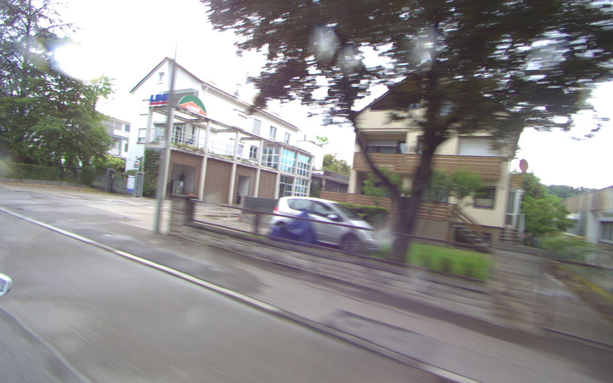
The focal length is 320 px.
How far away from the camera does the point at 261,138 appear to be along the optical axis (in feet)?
114

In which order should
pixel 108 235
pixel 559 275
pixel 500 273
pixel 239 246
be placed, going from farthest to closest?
pixel 559 275 → pixel 108 235 → pixel 239 246 → pixel 500 273

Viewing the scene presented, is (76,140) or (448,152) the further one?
(76,140)

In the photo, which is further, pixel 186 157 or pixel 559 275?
pixel 186 157

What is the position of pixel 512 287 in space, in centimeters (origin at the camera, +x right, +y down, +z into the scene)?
(295, 121, 454)

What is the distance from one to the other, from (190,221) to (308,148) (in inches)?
1296

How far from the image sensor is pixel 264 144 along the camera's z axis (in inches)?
1377

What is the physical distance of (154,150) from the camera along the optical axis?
2272 cm

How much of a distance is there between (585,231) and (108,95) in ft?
124

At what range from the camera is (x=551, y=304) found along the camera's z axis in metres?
6.40

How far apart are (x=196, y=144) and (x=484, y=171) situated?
22.1 meters

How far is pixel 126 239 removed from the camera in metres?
7.64

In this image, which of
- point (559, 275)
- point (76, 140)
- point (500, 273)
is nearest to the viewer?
point (500, 273)

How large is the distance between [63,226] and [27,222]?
0.94 m

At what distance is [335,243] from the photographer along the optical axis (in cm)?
1017

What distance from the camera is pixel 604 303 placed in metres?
7.32

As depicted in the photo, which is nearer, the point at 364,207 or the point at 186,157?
the point at 364,207

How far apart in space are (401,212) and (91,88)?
934 inches

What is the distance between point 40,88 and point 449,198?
26240 mm

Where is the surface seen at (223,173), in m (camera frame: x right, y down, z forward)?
(-7.24, -2.23, 27.12)

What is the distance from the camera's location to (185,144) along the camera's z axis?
2615 cm

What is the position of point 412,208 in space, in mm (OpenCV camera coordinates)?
(2534, 203, 7595)

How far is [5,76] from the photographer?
2295 centimetres
